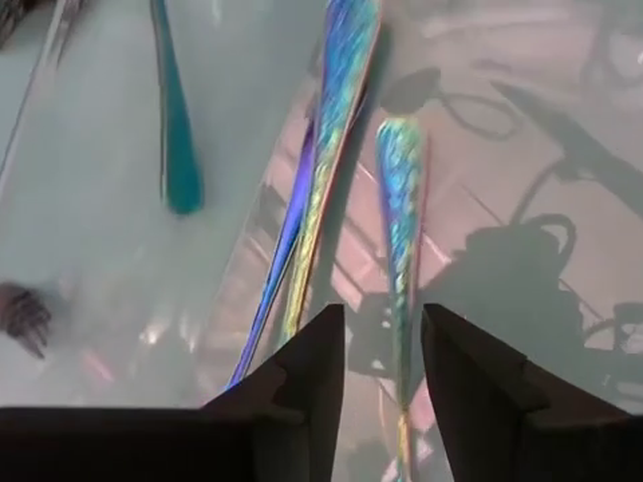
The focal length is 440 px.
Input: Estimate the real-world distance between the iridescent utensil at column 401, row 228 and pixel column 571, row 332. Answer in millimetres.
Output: 58 mm
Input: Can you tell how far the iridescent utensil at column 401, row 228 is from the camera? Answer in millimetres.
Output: 138 mm
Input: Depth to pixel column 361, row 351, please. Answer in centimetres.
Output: 14 cm
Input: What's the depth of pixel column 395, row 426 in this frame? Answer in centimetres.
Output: 14 cm
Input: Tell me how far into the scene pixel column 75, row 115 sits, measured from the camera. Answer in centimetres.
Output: 21 cm
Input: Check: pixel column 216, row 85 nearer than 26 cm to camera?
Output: yes
